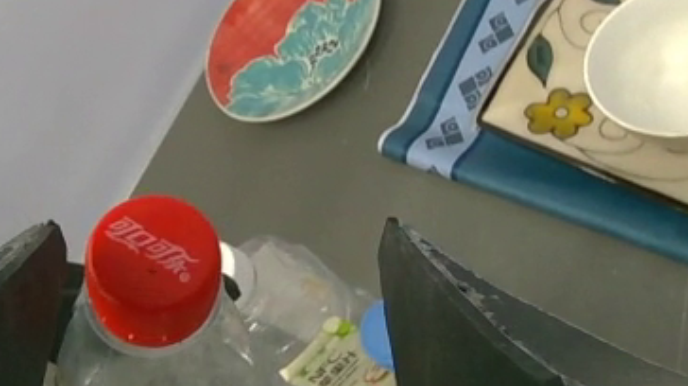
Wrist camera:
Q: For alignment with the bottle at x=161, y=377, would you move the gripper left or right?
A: left
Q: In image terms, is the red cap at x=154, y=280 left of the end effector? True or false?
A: true
